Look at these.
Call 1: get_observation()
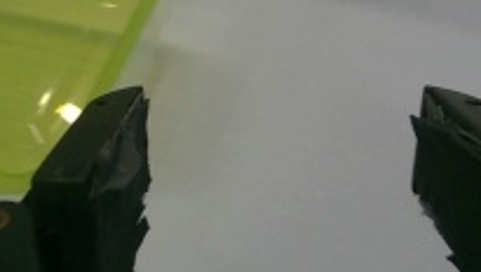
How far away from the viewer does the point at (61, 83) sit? About 24.5 cm
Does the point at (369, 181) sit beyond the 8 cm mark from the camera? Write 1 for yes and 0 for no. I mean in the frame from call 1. 1
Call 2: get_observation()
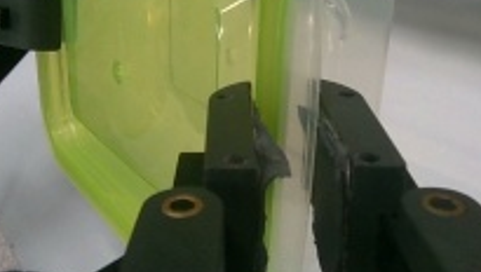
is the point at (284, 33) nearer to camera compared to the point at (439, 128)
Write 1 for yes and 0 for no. 1
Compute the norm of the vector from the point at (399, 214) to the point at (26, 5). About 17.3 cm
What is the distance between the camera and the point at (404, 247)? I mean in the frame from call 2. About 6.8 cm
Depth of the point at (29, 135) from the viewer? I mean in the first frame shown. About 23.4 cm
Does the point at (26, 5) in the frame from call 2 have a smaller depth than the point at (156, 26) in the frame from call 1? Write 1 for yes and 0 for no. 1
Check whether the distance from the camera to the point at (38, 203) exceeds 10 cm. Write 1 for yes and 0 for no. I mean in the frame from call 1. 0
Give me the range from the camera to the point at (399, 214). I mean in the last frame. About 7.1 cm
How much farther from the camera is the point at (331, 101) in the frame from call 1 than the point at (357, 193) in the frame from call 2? 14.4 cm
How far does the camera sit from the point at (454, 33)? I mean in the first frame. About 22.3 cm
